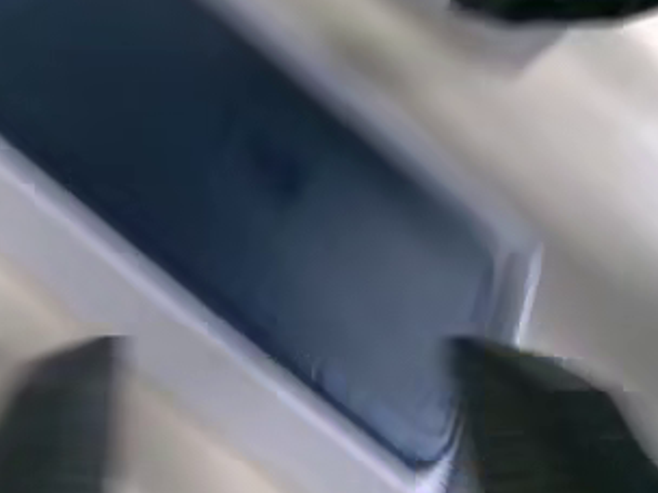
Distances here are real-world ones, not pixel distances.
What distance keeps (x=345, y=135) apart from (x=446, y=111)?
0.269ft

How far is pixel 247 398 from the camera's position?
14.1cm

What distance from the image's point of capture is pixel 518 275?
0.728ft

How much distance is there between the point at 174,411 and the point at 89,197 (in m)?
0.039

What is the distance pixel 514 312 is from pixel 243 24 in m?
0.094

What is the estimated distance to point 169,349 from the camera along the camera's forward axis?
0.139 metres

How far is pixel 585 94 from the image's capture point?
14.32 inches

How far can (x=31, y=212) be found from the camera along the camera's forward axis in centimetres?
13.2

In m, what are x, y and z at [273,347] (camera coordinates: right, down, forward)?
(-0.010, 0.017, 0.146)

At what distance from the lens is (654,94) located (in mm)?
422

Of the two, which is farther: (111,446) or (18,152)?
(18,152)

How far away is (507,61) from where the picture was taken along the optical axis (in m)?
0.316

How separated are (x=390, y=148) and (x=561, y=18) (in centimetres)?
5.3

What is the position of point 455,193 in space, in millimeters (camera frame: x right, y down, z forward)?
(31, -13, 221)

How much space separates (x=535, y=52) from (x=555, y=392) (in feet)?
0.814

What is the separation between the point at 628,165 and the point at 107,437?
11.77 inches

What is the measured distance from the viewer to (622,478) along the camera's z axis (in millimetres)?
75

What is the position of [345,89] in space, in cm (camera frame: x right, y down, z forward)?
(0.3, -3.9, 21.8)

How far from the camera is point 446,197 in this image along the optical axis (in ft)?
0.714
